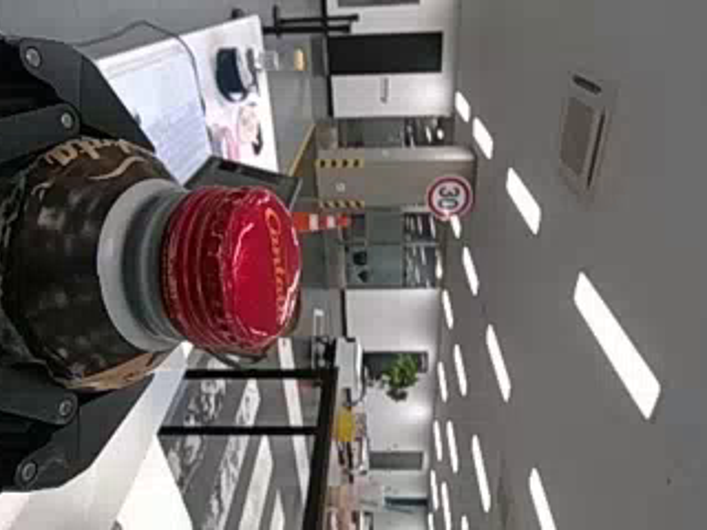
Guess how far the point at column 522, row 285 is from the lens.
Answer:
5.60 m
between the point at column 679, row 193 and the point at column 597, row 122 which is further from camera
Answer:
the point at column 597, row 122
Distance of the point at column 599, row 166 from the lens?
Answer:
3.58 m
